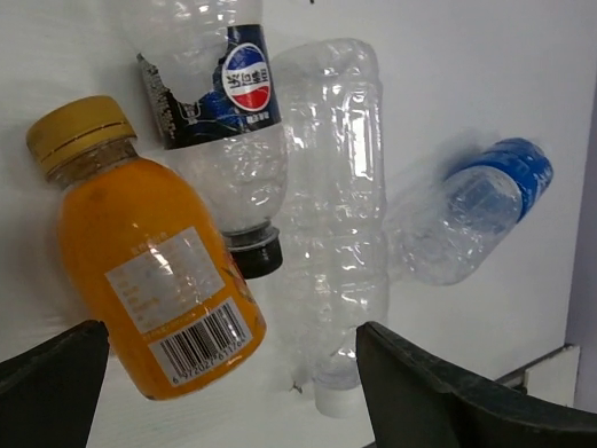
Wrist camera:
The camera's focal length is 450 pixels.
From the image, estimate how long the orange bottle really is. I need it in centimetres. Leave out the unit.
11.7

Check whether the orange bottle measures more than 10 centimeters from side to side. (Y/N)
N

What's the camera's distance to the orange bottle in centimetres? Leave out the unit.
16.3

